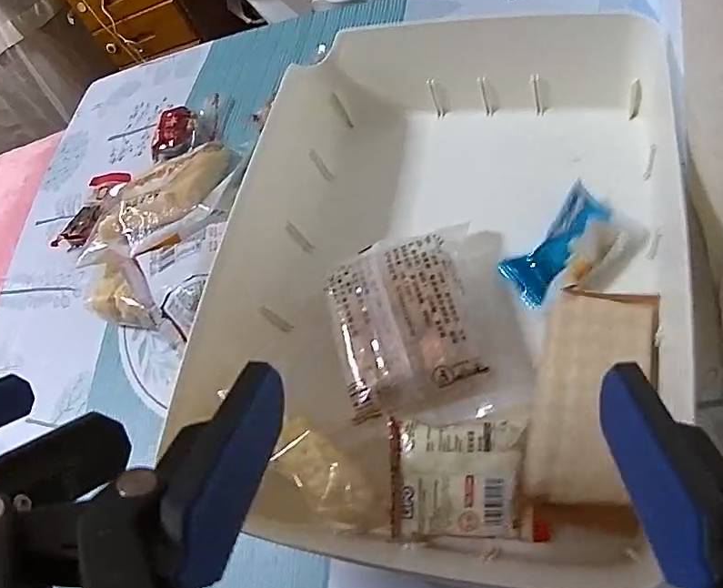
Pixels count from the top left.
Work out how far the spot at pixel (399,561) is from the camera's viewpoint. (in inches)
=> 8.7 in
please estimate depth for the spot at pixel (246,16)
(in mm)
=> 1481 mm
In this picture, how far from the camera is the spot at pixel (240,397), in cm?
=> 11.0 cm
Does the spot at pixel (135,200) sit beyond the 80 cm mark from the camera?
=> Nope
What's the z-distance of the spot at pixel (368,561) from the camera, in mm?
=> 213 mm
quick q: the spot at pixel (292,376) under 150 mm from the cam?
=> Nope
